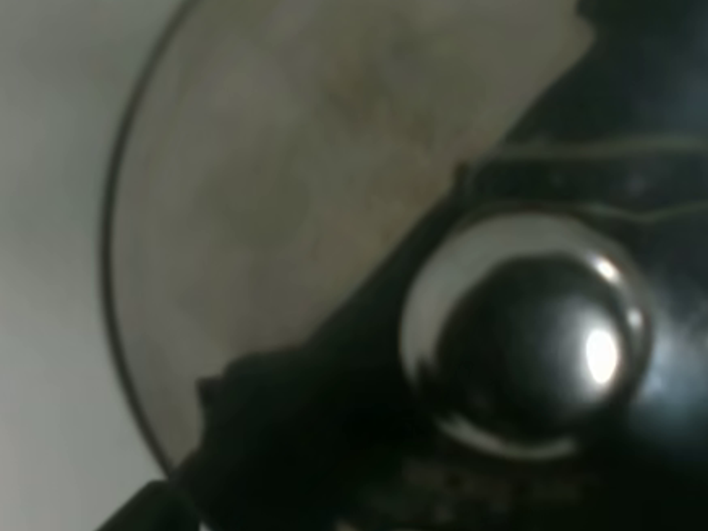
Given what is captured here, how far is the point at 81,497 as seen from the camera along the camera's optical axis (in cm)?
20.1

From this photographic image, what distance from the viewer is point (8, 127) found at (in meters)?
0.19

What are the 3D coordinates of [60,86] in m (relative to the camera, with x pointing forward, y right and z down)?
(0.190, -0.055, -0.034)

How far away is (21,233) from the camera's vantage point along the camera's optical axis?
0.20 m

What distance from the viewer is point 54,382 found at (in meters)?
0.20

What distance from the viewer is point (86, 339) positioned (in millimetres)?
196

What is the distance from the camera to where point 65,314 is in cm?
19.6

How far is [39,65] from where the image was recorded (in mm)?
190

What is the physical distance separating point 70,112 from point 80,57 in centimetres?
1.0

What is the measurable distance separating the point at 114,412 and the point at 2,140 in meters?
0.06

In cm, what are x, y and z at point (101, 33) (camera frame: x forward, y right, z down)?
(18.8, -4.7, -4.3)

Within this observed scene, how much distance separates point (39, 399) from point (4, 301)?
2.0cm

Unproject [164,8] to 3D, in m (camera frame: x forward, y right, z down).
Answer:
(0.185, -0.035, -0.047)

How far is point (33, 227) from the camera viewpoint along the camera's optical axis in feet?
0.64

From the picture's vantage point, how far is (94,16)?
0.19 meters
